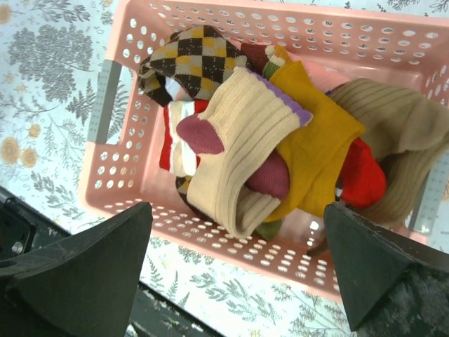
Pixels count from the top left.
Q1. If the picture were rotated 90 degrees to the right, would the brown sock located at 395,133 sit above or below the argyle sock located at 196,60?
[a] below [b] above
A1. a

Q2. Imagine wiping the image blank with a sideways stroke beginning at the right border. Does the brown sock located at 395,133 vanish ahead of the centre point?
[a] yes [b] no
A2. a

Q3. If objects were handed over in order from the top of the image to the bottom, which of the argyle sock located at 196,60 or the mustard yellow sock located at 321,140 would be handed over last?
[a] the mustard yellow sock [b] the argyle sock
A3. a

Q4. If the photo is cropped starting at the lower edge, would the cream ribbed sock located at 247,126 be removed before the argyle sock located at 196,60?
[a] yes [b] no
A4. a

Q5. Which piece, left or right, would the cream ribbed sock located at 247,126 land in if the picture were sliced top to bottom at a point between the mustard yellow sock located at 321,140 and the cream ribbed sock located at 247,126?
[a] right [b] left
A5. b

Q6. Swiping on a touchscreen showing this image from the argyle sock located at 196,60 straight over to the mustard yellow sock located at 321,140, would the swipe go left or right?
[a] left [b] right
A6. b

